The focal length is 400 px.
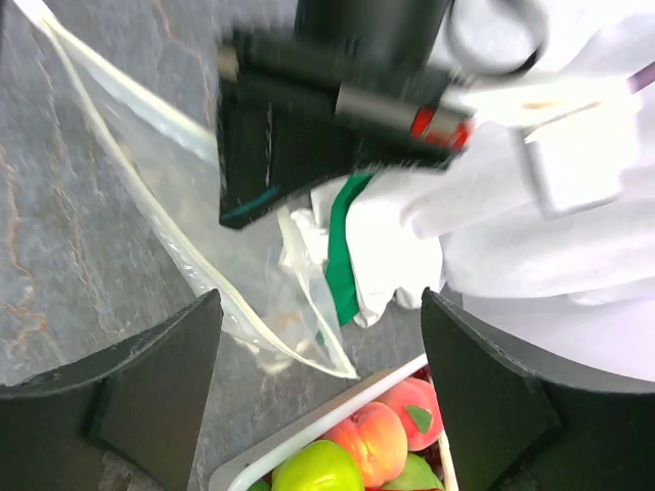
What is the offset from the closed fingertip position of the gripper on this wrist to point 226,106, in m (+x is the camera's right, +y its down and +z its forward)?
(-0.040, -0.079, 0.018)

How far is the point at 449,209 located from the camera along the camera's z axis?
19.13 inches

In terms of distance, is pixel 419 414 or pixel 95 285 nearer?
pixel 95 285

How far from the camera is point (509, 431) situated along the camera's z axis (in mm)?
78

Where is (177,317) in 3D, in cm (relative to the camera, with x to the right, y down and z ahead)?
(-4.3, 2.1, 11.6)

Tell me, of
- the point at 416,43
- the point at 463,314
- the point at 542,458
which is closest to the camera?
the point at 542,458

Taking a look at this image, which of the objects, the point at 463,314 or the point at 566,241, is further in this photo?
the point at 566,241

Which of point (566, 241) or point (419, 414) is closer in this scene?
point (419, 414)

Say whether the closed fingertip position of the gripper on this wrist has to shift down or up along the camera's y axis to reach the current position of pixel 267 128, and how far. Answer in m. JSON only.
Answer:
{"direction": "up", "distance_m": 0.072}

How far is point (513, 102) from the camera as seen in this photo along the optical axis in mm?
136

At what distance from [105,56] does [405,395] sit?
45.5cm

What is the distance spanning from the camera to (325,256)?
497mm

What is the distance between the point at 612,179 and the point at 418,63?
0.273ft

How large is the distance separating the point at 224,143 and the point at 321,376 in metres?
0.389

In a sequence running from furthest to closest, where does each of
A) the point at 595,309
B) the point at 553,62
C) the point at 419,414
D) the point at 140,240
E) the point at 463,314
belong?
the point at 595,309
the point at 419,414
the point at 140,240
the point at 553,62
the point at 463,314

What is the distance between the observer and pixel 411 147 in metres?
0.150

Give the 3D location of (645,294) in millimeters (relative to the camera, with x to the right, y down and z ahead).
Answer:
(414, 62, 512)

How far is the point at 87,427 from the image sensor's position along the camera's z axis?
6.5cm

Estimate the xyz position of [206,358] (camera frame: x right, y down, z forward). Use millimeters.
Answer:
(-38, 36, 128)

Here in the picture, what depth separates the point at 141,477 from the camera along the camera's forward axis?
0.274ft

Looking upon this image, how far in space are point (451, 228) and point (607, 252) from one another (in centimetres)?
18.4

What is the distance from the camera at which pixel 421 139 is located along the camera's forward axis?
14.3 cm

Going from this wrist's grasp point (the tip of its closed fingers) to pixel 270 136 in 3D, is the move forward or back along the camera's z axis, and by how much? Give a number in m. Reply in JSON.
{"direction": "forward", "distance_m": 0.026}

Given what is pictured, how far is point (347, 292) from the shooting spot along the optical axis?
506mm

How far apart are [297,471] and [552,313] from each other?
53.1cm

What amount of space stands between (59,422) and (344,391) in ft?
1.646

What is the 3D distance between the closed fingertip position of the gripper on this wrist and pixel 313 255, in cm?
34.7
